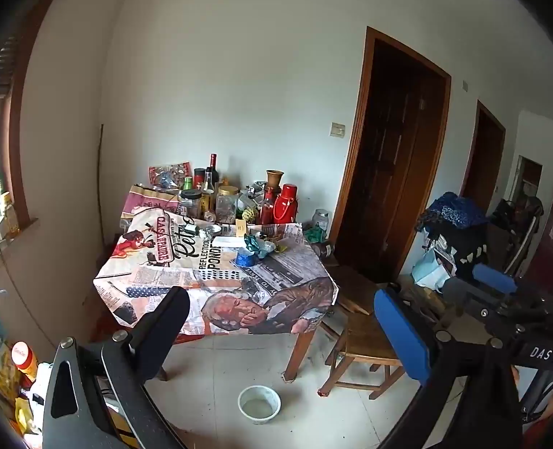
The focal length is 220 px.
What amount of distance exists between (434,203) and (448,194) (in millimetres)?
189

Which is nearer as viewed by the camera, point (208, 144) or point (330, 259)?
point (208, 144)

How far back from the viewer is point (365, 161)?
2.137 metres

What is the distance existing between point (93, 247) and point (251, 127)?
3.885 feet

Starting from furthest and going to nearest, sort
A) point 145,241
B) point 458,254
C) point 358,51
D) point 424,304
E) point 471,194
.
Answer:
point 471,194 > point 424,304 > point 458,254 > point 358,51 > point 145,241

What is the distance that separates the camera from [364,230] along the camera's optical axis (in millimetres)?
2261

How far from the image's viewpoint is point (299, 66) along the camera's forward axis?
39.74 inches

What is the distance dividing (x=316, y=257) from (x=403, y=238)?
1.394 meters

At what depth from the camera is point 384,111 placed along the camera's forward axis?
1815 mm

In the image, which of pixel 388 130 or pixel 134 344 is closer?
pixel 134 344

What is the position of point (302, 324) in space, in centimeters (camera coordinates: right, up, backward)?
(8.9, -34.6, -71.3)

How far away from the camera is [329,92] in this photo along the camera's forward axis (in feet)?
3.621

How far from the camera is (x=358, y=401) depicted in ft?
2.869

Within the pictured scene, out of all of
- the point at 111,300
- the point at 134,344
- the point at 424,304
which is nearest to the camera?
the point at 134,344

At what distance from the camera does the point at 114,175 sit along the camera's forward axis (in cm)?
105.7

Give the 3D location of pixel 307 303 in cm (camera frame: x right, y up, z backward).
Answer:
(9.8, -24.7, -66.6)

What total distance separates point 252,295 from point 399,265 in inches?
69.09

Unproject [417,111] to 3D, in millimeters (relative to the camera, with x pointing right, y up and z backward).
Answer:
(1236, 1002, -1483)

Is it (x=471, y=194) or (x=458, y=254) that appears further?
(x=471, y=194)

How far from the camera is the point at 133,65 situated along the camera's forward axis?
812 mm

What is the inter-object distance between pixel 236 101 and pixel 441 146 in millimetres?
1573

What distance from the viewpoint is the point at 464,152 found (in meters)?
1.426

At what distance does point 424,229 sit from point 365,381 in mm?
1247
